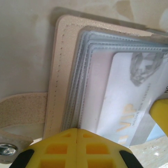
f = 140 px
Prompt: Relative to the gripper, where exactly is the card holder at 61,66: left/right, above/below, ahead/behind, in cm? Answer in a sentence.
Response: It's 0.8 cm to the left, 4.9 cm up and 0.2 cm back.

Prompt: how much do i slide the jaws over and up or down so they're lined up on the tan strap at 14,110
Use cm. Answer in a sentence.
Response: Shift it 3.4 cm to the left and 2.6 cm up.

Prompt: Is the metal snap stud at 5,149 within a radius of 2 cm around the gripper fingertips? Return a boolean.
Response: False

